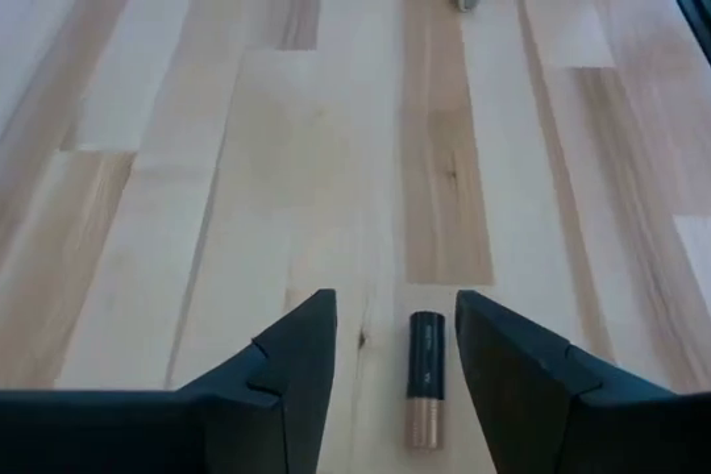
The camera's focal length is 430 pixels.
Input: Starting from the current fingertip position, how should the arm move in the gripper frame to reach the battery at x=425, y=373?
Output: Go 14 millimetres to the right, 42 millimetres down and 32 millimetres forward.
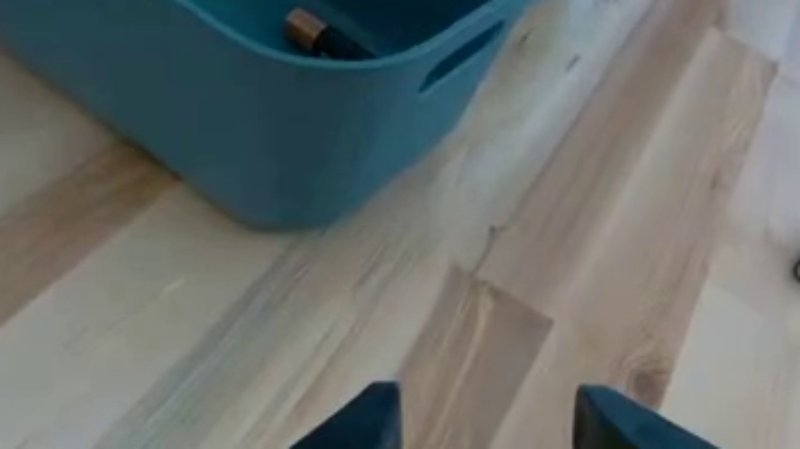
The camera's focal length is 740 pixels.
Input: Starting from the current fingertip position, how should the arm move in the gripper frame to reach the copper-ended battery at x=313, y=35?
Output: Go 55 millimetres to the left, 53 millimetres up and 218 millimetres forward.
